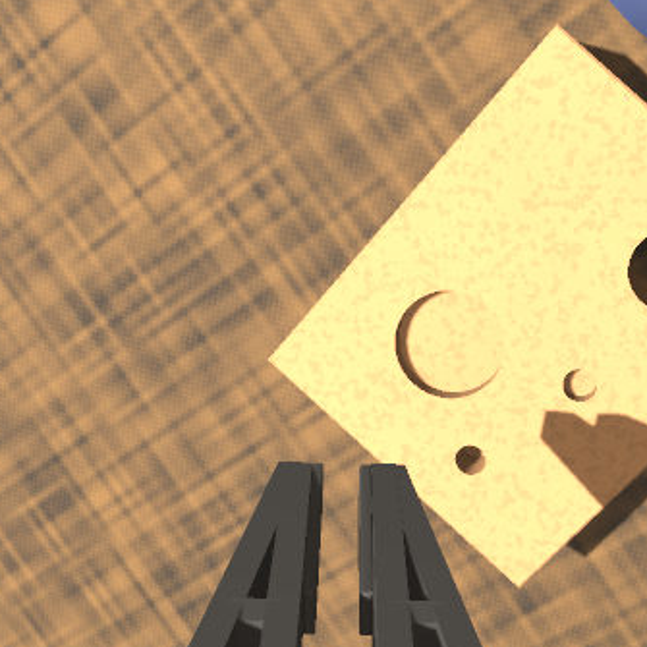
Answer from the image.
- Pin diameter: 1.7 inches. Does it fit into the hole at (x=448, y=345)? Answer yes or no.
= No
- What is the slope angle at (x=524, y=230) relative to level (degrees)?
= 0
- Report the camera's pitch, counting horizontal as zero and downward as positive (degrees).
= 71
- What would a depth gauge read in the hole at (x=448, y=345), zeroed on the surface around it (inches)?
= 0.2
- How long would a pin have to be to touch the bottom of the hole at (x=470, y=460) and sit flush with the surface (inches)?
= 0.4
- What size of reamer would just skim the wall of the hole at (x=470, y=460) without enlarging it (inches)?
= 0.2
